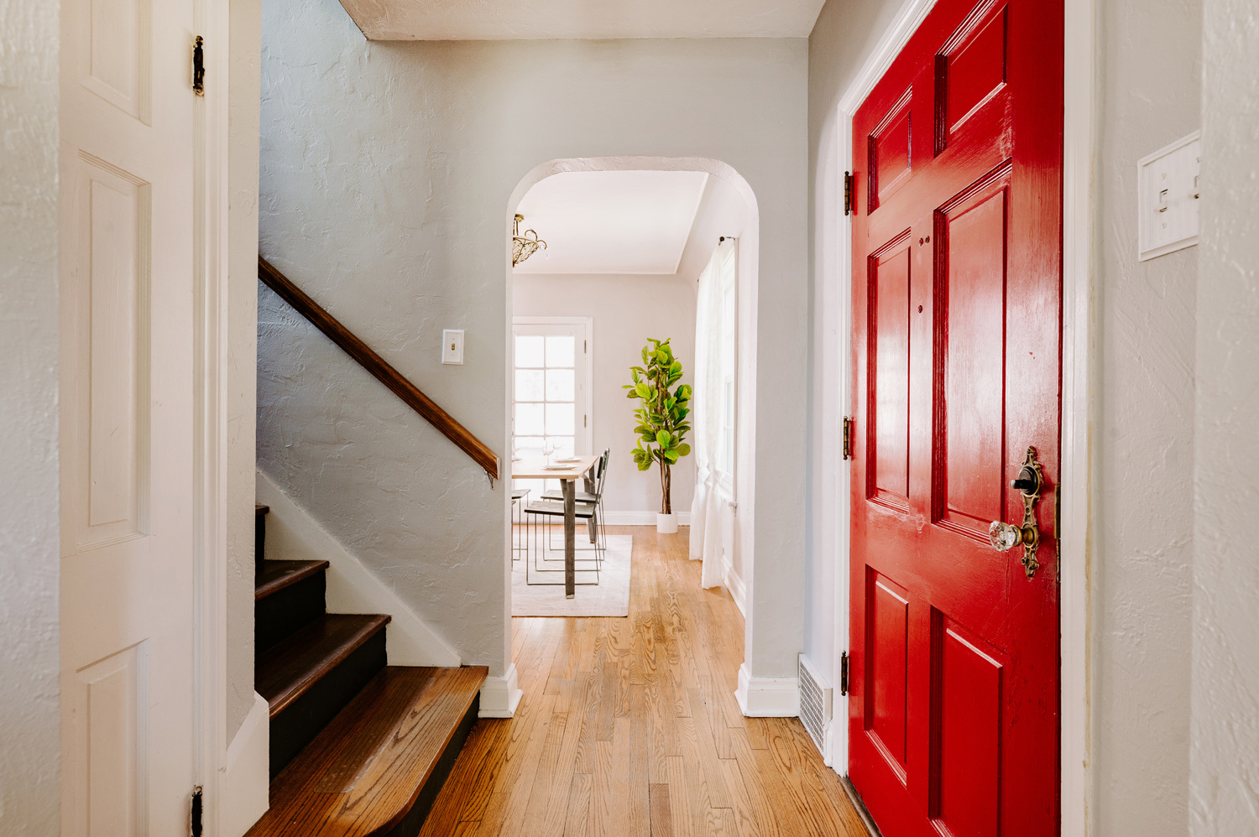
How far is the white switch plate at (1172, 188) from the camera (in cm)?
80.0
